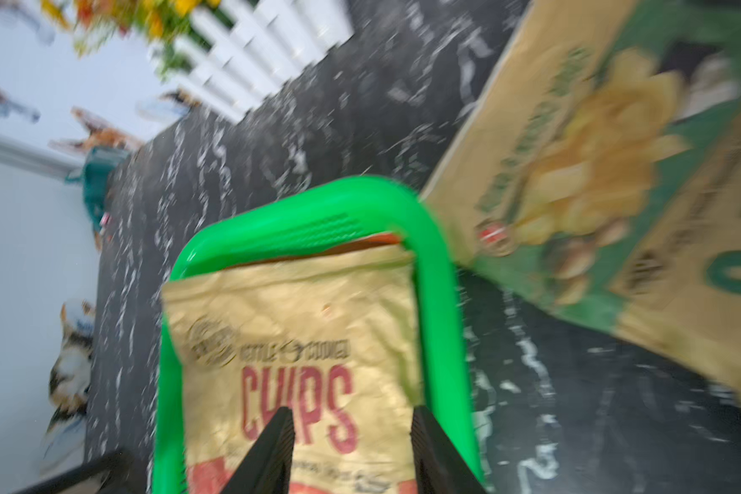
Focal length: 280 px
1. which way should the gripper go, right or left, to give the red-lettered kraft CHIPS bag at <298, 334> more room?
right
2. Judging by the image, which way, down or up, should the basket at <358, 207> go to reach the red-lettered kraft CHIPS bag at <298, 334>?
down
